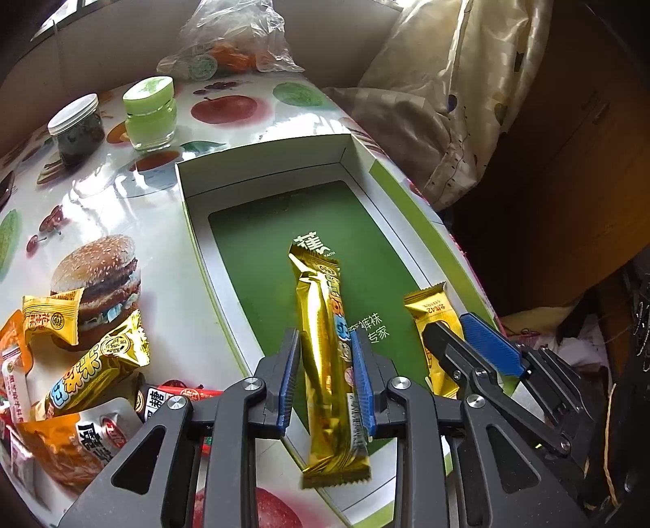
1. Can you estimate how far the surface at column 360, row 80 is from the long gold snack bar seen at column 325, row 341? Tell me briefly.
Approximately 63.1 cm.
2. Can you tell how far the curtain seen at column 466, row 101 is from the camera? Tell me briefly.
About 36.4 cm from the camera.
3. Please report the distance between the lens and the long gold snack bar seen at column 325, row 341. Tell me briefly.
11.6 cm.
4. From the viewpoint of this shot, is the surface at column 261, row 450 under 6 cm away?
nope
